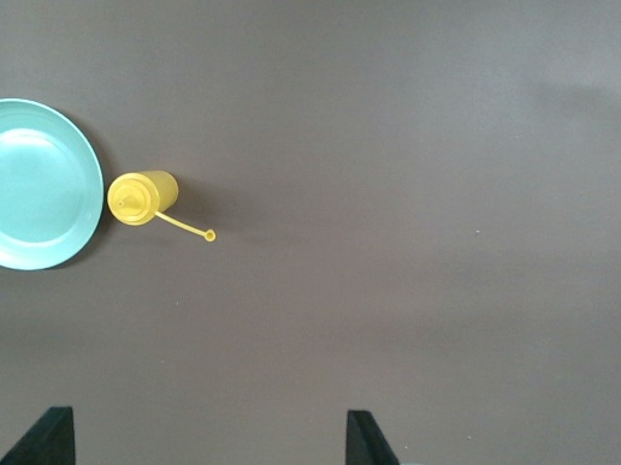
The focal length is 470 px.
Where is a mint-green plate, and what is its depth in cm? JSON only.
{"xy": [18, 177], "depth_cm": 55.6}
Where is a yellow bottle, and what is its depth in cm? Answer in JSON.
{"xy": [141, 197], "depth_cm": 41.1}
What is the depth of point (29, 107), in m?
0.524
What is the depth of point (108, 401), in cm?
62.0
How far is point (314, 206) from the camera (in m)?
0.559
